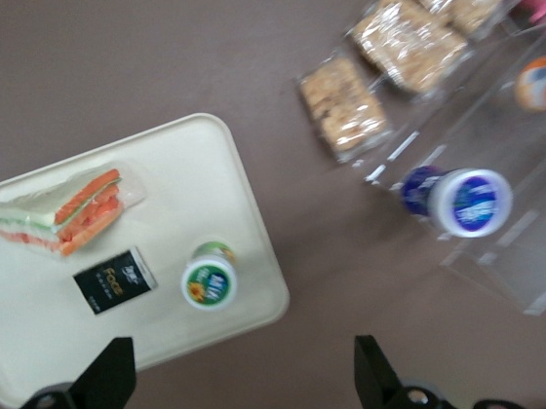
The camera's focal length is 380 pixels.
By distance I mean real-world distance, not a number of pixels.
How far do you reckon point 25,130 is from point 436,161? A rough figure will do. Don't use digits.
=> Forty-eight centimetres.
Roughly how far is point 515,211 from point 110,167 in the actual scene? A rough figure will do. Don't use digits.
=> Fifty centimetres.
please estimate depth for point 25,130
A rough figure will do. Don't use digits.
=> Forty-two centimetres.
